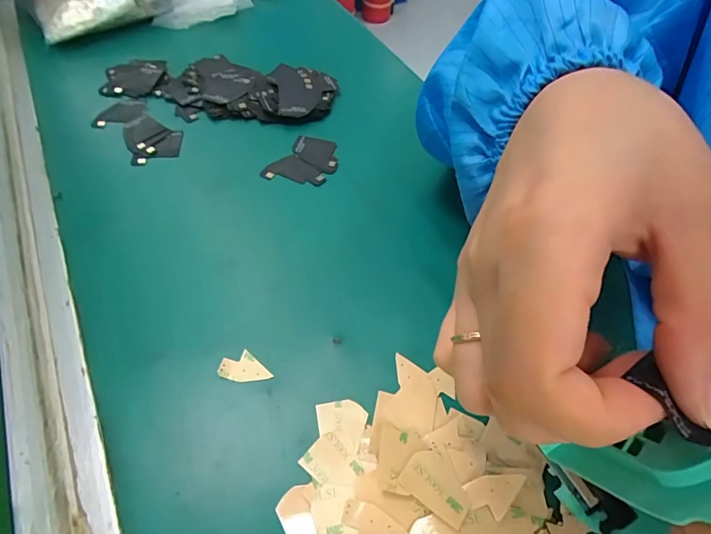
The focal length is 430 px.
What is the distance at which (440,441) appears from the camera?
201 mm

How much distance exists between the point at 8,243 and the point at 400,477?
0.866ft

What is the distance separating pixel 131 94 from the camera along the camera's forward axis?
1.128 ft

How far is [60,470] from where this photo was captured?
188 millimetres

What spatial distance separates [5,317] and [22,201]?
86 mm

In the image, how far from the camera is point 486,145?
183mm

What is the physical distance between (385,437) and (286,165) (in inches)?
7.75

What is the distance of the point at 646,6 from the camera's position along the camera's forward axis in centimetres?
20.1

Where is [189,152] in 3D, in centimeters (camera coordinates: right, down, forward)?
(-11.9, -8.2, 30.9)

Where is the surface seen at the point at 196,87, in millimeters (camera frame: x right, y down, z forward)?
(-129, -145, 349)

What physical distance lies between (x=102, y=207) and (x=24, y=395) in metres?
0.125

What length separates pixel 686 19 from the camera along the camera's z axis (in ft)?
0.624

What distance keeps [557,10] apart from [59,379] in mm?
277

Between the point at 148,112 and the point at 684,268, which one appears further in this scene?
the point at 148,112

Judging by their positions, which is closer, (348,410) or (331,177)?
(348,410)

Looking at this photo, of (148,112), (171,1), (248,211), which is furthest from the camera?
(171,1)

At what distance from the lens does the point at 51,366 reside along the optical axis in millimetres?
217

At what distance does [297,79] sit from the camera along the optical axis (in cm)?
35.4

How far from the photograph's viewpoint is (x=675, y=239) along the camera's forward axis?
107 mm

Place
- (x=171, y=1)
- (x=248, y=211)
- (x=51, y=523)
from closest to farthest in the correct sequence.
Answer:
1. (x=51, y=523)
2. (x=248, y=211)
3. (x=171, y=1)

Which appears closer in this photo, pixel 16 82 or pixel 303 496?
pixel 303 496

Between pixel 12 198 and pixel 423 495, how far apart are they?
302mm

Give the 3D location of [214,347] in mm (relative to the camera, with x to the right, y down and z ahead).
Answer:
(-86, 49, 261)
